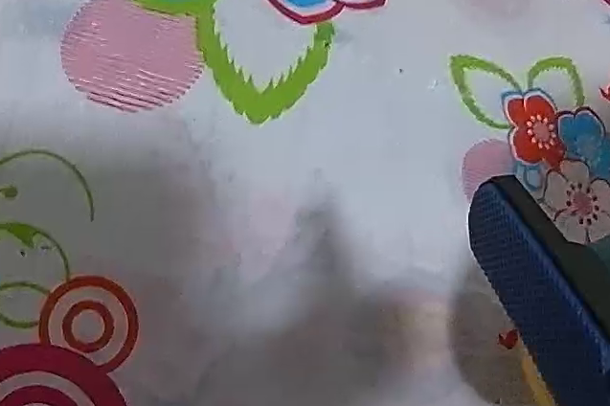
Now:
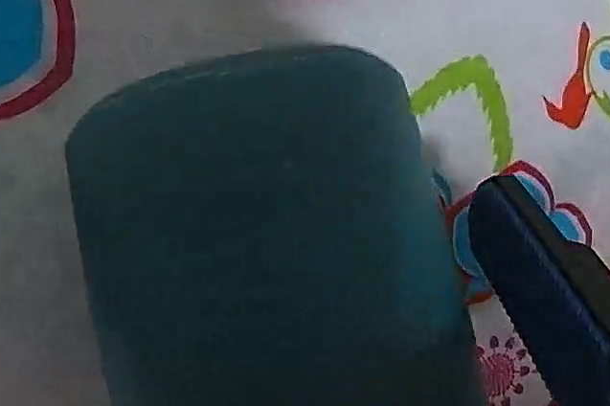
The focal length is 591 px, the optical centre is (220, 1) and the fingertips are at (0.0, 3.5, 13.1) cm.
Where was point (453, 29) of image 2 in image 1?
[557, 45]
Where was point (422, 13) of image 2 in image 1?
[543, 34]
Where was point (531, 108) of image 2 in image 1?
[593, 88]
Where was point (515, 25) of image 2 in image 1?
[586, 54]
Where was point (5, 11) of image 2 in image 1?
out of view
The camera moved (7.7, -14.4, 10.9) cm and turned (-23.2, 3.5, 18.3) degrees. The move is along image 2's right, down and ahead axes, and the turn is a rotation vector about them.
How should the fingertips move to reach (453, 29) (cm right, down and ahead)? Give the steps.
Match in image 1: (557, 45)
Lens distortion: large, but it has little effect on this depth
With the camera's turn undone = (557, 45) rotated by (23.2, -3.5, -18.3) degrees = (496, -308)
Shift in y = -308 - 29 = -337 px
Pixels from centre = -308 - 1 = -309 px
Depth = (focal length * move down - pixels from centre * move ahead) / shift = (591 * (-14.4) - (-309) * 10.9) / (-337) = (-8510.4 - (-3368.1)) / (-337) = -5142.3 / (-337) = 15.3 cm
Right of the camera ~ 6.4 cm
Down from the camera ~ 0.8 cm
Offset = (right, down, depth) - fingertips = (6.4, 0.8, 15.3) - (0.0, 3.5, 13.1) = (6.4, -2.7, 2.2) cm
Between the fingers? no
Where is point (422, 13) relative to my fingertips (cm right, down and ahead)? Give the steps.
Match in image 1: (543, 34)
Lens distortion: large, but it has little effect on this depth
With the camera's turn undone = (543, 34) rotated by (23.2, -3.5, -18.3) degrees = (480, -316)
Shift in y = -316 - 13 = -329 px
Pixels from centre = -316 - 1 = -317 px
Depth = (focal length * move down - pixels from centre * move ahead) / shift = (591 * (-14.4) - (-317) * 10.9) / (-329) = (-8510.4 - (-3455.3)) / (-329) = -5055.1 / (-329) = 15.4 cm
Right of the camera ~ 5.5 cm
Down from the camera ~ 0.3 cm
Offset = (right, down, depth) - fingertips = (5.5, 0.3, 15.4) - (0.0, 3.5, 13.1) = (5.5, -3.2, 2.3) cm
Between the fingers? no
